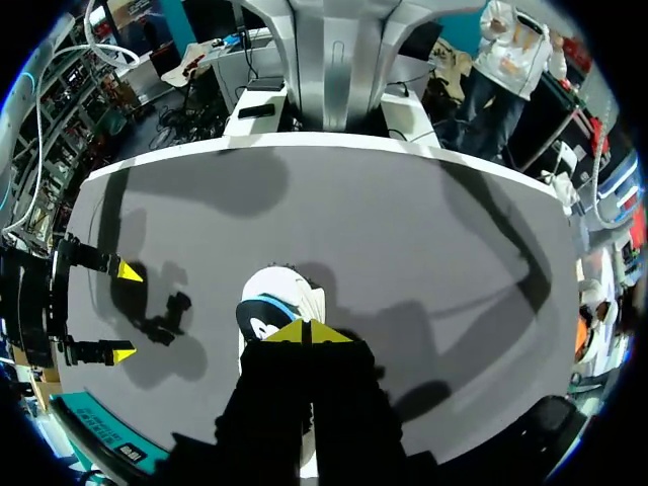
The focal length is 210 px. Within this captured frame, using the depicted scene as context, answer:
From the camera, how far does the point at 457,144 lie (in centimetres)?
113.3

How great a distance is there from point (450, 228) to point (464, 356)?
21.4cm

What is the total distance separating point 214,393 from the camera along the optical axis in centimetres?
22.9

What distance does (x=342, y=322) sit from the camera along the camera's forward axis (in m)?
0.266

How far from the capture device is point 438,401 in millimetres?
216

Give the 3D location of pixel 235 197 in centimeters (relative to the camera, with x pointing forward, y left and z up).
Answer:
(33.1, 13.0, 7.1)

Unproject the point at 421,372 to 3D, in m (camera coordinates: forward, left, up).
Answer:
(0.236, -0.153, -0.188)

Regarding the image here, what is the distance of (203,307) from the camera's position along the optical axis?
27.3 cm

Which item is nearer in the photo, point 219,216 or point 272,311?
point 272,311

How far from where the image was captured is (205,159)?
0.365 m

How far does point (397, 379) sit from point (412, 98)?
3.448 feet

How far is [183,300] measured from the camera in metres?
0.276

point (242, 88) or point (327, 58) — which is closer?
point (327, 58)

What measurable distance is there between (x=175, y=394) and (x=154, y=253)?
0.805 feet

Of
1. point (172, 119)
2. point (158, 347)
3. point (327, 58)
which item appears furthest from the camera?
point (172, 119)

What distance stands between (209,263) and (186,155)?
25.8 cm

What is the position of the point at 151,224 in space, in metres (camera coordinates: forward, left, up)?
(0.320, 0.310, 0.032)

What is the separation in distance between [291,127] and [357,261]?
0.673 meters

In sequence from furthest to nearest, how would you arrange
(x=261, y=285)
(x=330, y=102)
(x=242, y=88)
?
1. (x=242, y=88)
2. (x=330, y=102)
3. (x=261, y=285)

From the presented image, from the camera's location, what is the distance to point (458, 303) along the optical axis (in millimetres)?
266

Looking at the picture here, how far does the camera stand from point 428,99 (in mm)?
1309

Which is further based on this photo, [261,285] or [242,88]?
[242,88]

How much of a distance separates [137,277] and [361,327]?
11.10 inches
